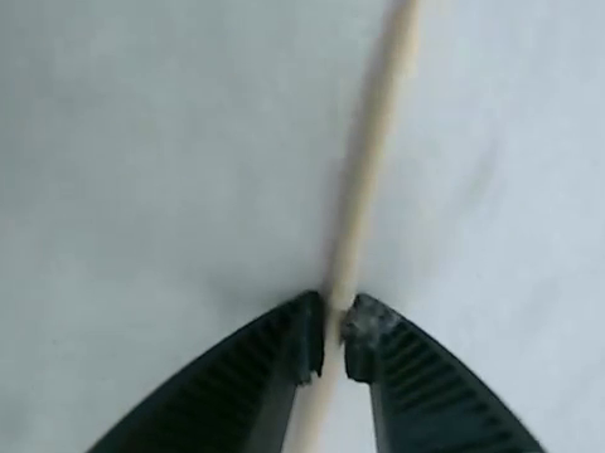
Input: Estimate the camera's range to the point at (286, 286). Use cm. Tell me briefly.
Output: The camera sees the point at (286, 286) at a depth of 13.3 centimetres.
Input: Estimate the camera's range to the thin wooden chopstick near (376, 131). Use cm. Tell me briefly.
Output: The camera sees the thin wooden chopstick near (376, 131) at a depth of 11.8 centimetres.
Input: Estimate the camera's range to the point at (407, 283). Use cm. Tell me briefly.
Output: The camera sees the point at (407, 283) at a depth of 13.1 centimetres.
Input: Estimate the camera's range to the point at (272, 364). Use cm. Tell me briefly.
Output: The camera sees the point at (272, 364) at a depth of 10.9 centimetres.
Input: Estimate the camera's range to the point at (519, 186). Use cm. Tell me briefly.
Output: The camera sees the point at (519, 186) at a depth of 12.1 centimetres.
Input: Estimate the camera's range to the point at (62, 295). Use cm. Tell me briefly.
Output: The camera sees the point at (62, 295) at a depth of 13.3 centimetres.
